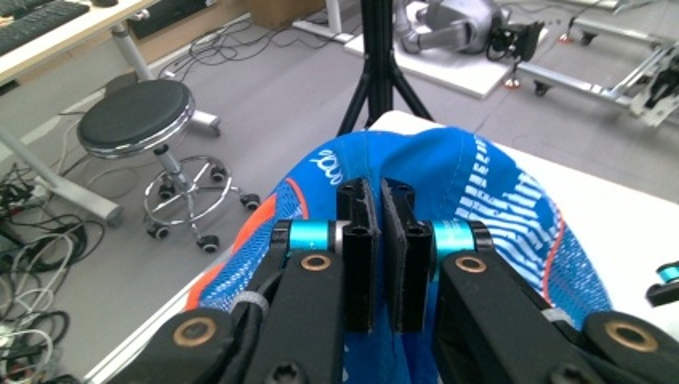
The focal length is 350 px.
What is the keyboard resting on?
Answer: A desk at the upper left
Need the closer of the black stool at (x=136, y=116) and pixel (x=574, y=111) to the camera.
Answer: black stool at (x=136, y=116)
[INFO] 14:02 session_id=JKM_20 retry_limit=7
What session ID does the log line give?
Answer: The session ID in the log line is JKM_20.
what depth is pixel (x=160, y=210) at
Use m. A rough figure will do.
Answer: 1.3
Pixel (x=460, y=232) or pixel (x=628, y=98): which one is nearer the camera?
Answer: pixel (x=460, y=232)
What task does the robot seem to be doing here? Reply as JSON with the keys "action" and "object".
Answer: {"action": "grasping or handling", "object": "blue fabric item"}
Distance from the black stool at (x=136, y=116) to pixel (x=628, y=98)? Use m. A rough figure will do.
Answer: 1.7
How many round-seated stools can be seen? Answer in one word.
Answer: One
